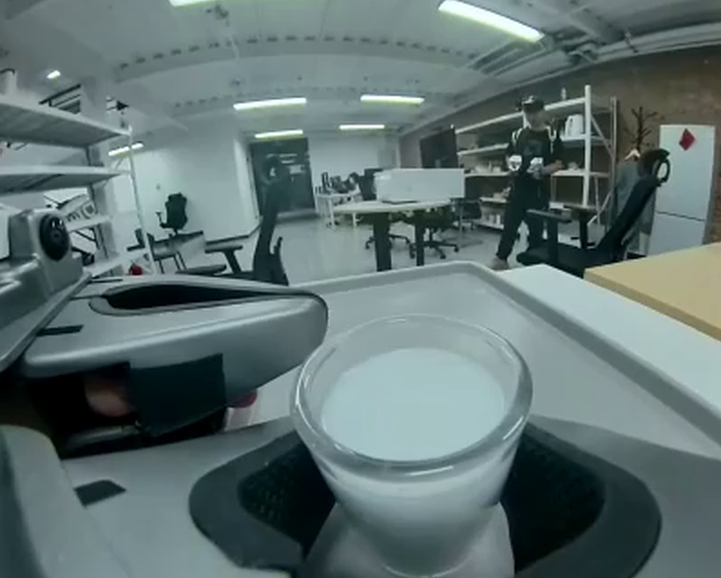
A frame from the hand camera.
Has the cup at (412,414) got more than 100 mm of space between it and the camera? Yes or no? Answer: no
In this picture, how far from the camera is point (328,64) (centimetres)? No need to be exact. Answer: around 343 cm
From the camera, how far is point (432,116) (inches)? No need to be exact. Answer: around 205 in
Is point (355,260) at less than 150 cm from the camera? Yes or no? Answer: no
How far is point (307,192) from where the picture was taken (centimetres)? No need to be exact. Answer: around 624 cm
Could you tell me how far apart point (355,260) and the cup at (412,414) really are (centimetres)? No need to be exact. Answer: around 342 cm
